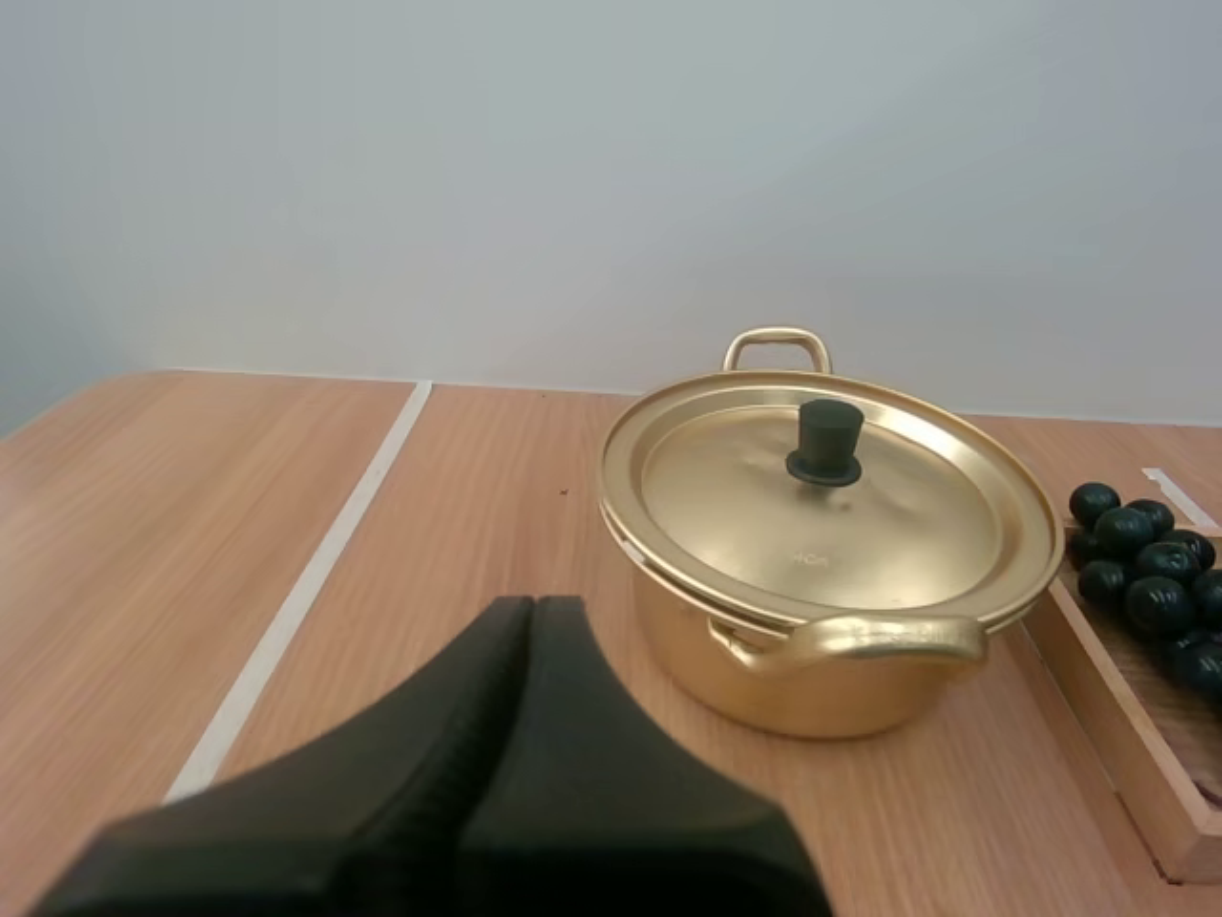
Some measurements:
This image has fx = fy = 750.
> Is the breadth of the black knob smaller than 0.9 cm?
No.
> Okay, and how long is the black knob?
3.3 cm.
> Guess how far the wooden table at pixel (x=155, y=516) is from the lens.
36.8 cm.
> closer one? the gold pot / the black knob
The gold pot.
